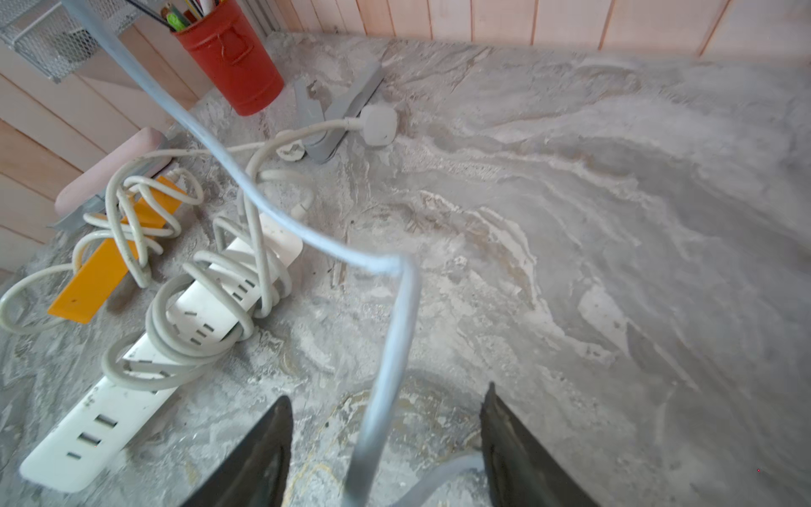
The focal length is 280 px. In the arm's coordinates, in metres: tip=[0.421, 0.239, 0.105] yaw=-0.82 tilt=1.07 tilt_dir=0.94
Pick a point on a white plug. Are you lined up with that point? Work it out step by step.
White plug: pixel (378, 117)
Spot straight below the gripper: (439, 427)
Gap right in the image ≈ -0.032 m
Gap up in the image ≈ 0.244 m
Image right, in the arm's axes = (cos(yaw), sin(yaw)) = (cos(-0.82), sin(-0.82)) = (0.682, -0.731)
Image up, in the arm's axes = (-sin(yaw), cos(yaw)) = (0.731, 0.682)
Move = gap right × image right + gap up × image up = -0.032 × (0.682, -0.731) + 0.244 × (0.731, 0.682) = (0.157, 0.190) m
New position = tip + move = (0.421, 0.239) + (0.157, 0.190) = (0.578, 0.429) m
Distance to move = √(0.157² + 0.190²) = 0.246 m
Lined up (within 0.02 m)? 0.246 ≥ 0.02, so no
